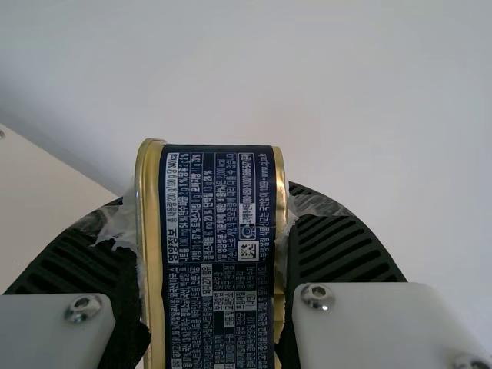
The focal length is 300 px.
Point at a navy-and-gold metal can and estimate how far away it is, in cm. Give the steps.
Pixel: (212, 200)
Edges: (141, 254), (274, 254)
Size in pixels = 274 − 141 = 133 px
Physical size ≈ 4.3 cm
Depth = focal length × physical size ÷ size in pixels = 300 × 4.3 ÷ 133 = 9.7 cm
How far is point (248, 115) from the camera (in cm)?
55.1
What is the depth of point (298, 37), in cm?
46.2
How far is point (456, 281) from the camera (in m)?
0.739
